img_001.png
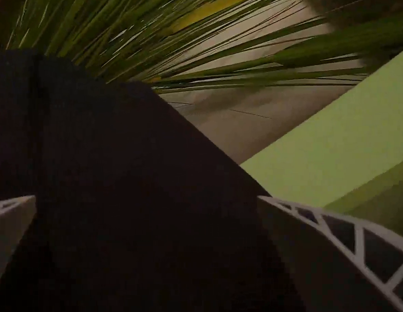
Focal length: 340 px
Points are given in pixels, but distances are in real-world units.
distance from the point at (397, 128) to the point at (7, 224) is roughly 17 cm
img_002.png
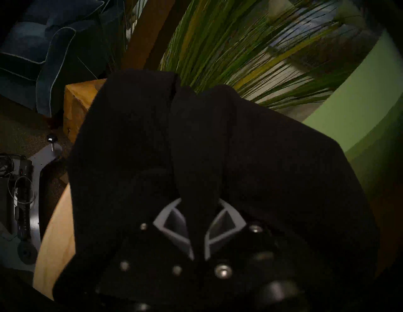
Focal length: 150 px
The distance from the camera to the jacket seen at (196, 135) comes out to 11 cm.
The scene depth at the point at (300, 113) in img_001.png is 57 cm.
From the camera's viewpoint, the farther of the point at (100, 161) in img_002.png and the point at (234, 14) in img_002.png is the point at (234, 14) in img_002.png.
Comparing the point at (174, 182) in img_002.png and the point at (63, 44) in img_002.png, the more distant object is the point at (63, 44) in img_002.png.
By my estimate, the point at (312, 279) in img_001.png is 9 cm from the camera.
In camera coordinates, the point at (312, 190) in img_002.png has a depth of 9 cm.
